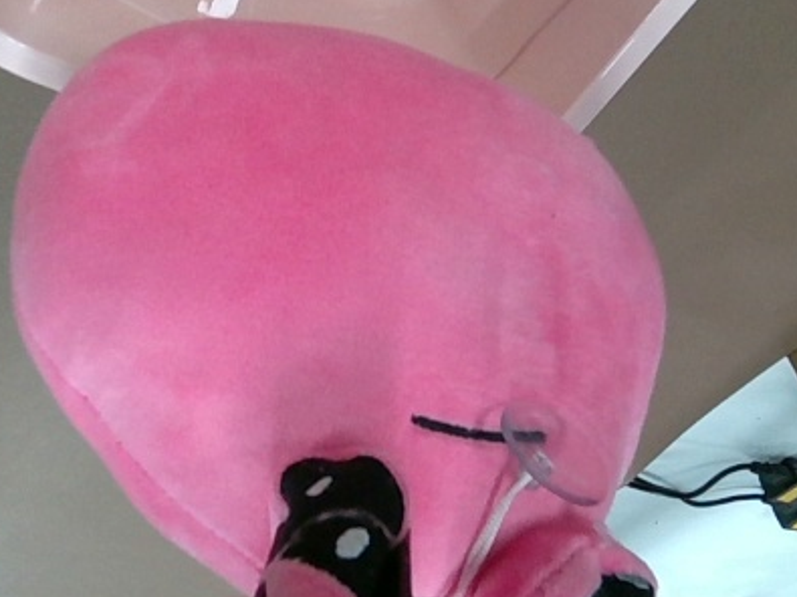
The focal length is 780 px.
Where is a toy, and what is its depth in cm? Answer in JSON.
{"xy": [319, 263], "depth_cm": 17.7}
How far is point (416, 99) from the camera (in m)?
0.20
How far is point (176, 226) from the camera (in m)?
0.19
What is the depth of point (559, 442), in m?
0.17
